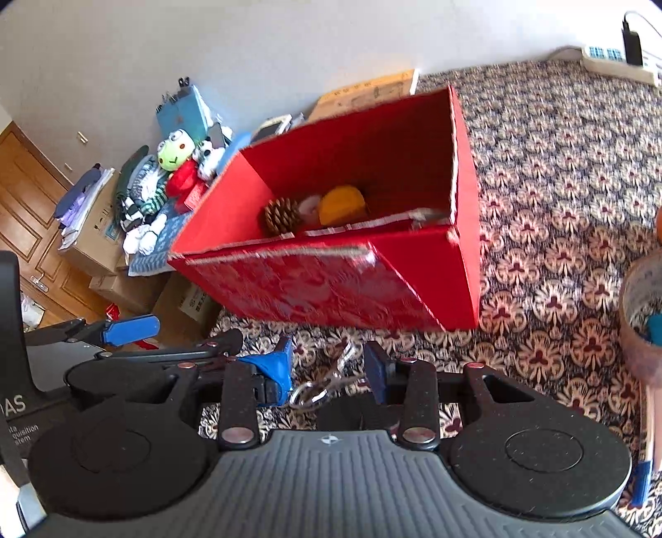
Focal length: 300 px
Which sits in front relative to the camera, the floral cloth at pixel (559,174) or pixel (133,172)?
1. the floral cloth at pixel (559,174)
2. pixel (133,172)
1

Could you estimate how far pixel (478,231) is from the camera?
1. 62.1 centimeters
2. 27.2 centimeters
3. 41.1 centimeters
2

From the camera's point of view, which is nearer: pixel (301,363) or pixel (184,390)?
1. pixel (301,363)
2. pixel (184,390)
2

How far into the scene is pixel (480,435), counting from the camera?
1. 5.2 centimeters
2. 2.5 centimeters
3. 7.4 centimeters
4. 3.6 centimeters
1

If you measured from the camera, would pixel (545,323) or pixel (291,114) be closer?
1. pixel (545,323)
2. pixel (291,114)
1

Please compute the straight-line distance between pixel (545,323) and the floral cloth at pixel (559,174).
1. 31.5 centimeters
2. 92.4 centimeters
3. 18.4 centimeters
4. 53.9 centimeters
3

